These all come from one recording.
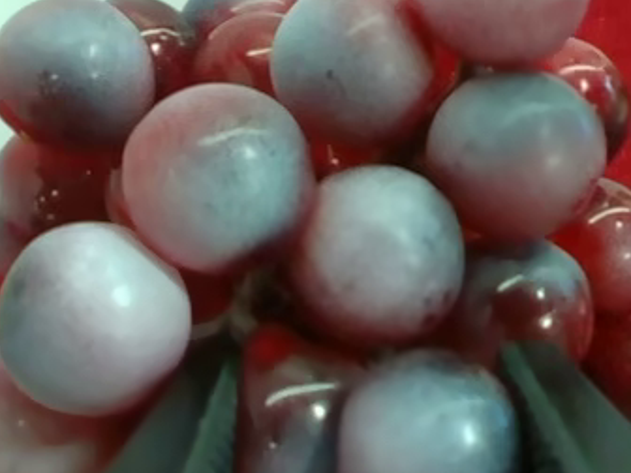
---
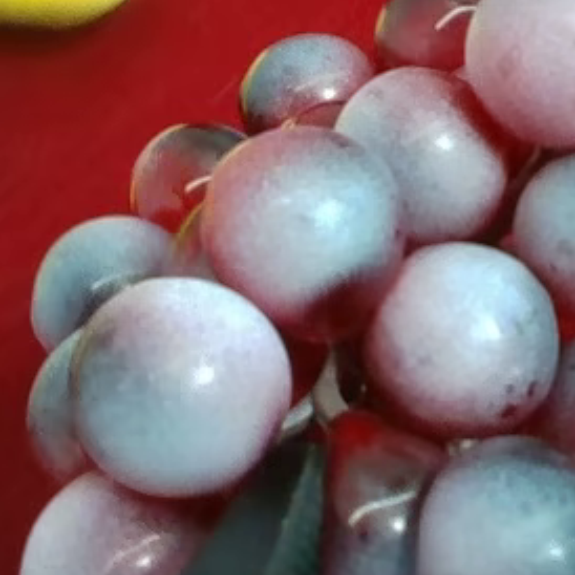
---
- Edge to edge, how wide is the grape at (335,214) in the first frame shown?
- The grape at (335,214) in the first frame shown: about 0.016 metres.
